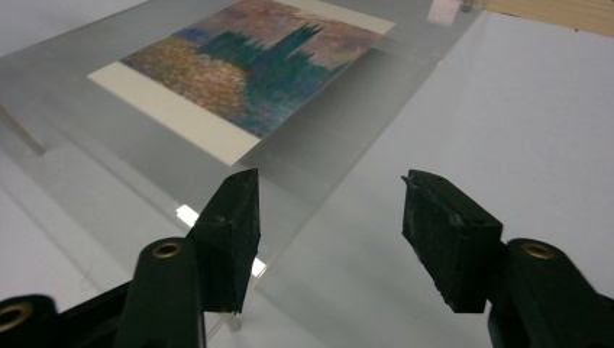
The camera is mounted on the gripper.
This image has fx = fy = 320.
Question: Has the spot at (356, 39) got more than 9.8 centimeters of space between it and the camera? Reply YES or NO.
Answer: YES

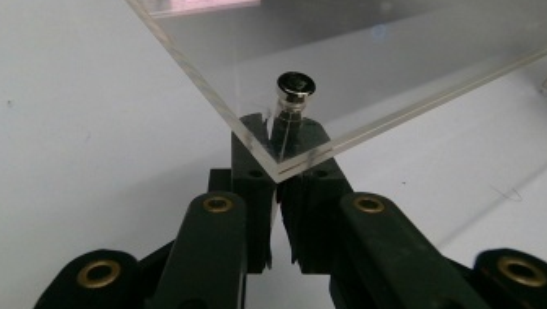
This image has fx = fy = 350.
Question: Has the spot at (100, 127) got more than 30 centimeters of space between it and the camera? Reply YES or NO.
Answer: NO

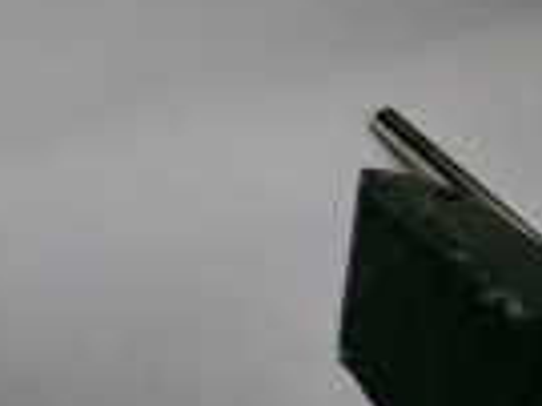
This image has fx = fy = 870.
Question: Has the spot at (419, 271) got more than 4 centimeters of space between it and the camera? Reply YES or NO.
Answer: YES

